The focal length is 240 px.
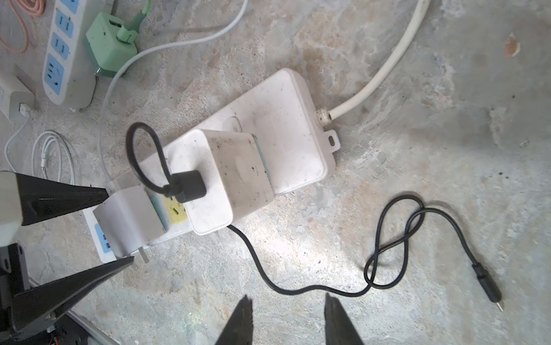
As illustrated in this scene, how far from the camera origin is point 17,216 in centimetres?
21.6

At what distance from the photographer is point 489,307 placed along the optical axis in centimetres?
15.7

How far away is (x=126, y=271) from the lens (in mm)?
342

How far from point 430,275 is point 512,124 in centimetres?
10.9

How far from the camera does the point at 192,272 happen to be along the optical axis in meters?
0.283

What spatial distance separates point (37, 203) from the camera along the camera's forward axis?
0.228m

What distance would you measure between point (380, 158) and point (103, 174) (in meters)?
0.346

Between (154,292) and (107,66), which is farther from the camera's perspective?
(154,292)

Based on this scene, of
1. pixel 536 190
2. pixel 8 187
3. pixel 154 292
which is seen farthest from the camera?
pixel 154 292

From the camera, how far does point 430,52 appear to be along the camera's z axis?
0.155m

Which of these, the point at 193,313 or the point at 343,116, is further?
the point at 193,313

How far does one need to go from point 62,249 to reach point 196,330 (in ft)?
0.934

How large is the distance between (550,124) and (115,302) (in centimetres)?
49.9

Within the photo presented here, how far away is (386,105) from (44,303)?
0.297 m

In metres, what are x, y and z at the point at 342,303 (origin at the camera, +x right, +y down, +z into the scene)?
(0.059, 0.105, 0.205)

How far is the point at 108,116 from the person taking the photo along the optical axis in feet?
1.040

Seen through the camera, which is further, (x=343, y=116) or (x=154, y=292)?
(x=154, y=292)

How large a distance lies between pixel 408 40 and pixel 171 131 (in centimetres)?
23.6

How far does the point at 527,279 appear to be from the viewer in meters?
0.146

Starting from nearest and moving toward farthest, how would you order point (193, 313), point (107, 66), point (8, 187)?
point (8, 187) → point (107, 66) → point (193, 313)

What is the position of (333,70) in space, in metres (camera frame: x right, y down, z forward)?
(0.046, -0.074, 0.185)

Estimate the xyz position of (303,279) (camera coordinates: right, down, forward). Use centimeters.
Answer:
(2.7, 9.2, 21.9)

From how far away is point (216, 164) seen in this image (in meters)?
0.137
